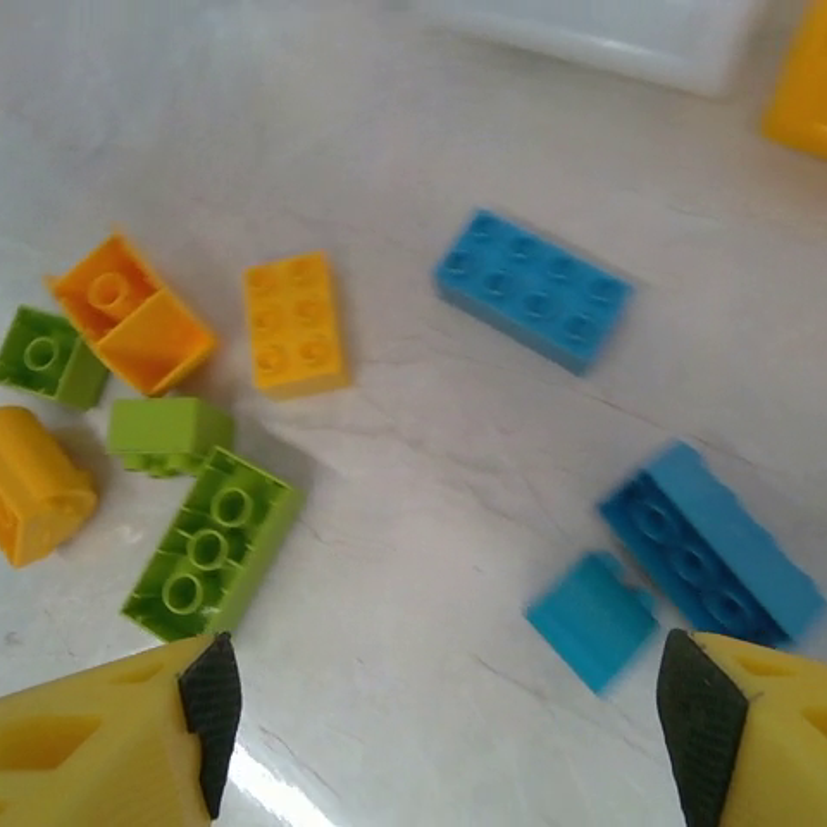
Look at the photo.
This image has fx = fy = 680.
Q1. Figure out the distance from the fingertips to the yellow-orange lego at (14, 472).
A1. about 0.199 m

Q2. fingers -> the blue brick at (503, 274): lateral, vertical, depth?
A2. right by 0.021 m, up by 0.013 m, forward by 0.163 m

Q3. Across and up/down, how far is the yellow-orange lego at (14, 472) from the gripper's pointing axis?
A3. left by 0.145 m, down by 0.046 m

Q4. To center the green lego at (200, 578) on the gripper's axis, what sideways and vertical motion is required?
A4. left by 0.080 m, down by 0.074 m

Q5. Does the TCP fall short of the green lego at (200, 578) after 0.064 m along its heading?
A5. yes

